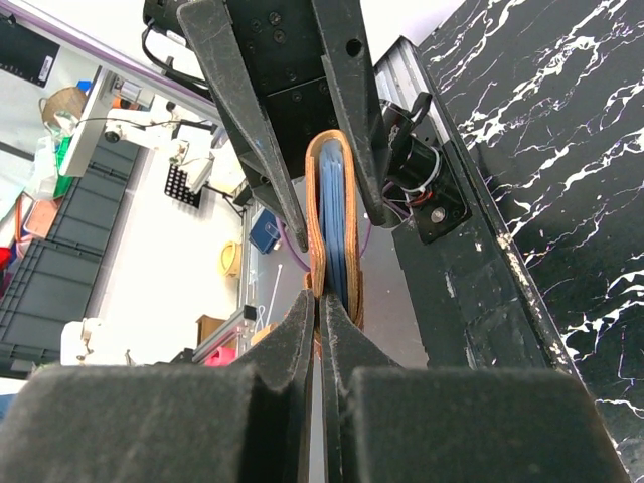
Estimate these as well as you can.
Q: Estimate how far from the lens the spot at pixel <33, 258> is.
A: 1984 mm
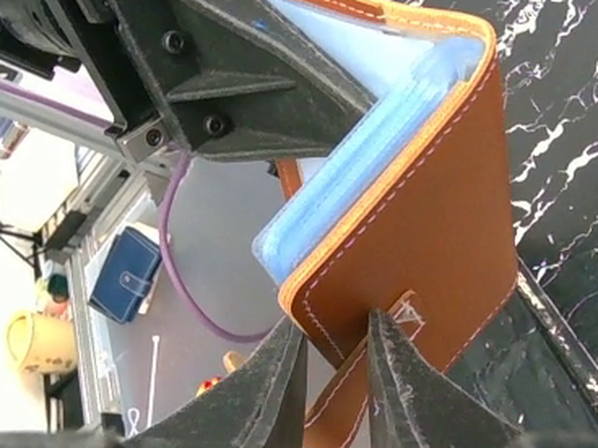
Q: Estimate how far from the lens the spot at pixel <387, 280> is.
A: 147 mm
